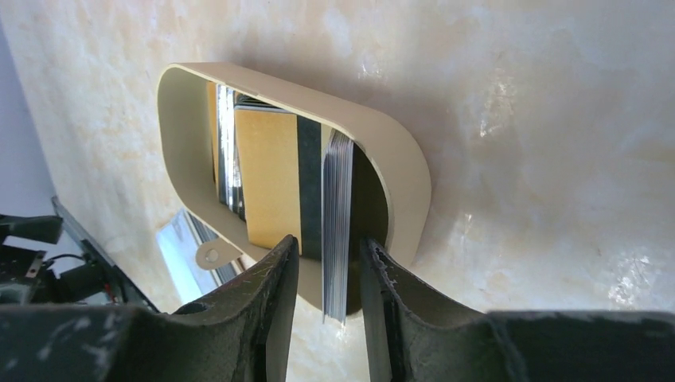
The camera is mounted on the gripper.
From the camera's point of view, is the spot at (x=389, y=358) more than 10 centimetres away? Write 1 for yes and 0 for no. 0
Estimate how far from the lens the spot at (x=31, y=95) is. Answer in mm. 654
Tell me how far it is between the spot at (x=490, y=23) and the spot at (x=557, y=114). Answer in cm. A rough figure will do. 4
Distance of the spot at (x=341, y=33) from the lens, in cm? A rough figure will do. 17
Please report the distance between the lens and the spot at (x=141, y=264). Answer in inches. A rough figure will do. 20
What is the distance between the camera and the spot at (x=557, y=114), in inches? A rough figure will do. 5
